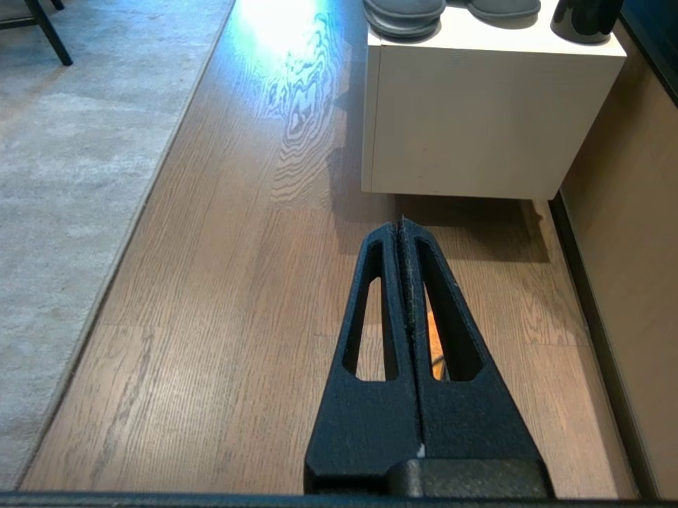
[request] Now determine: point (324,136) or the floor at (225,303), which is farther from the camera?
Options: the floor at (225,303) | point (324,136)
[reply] point (324,136)
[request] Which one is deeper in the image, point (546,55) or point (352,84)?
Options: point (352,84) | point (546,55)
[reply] point (352,84)
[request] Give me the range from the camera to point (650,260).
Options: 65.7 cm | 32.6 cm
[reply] 65.7 cm
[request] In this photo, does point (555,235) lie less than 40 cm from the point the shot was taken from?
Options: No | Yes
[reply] No
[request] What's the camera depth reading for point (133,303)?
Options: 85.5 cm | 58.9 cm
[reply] 85.5 cm
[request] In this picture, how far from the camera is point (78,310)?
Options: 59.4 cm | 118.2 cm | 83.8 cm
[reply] 83.8 cm
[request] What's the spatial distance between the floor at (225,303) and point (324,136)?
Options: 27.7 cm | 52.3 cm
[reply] 52.3 cm
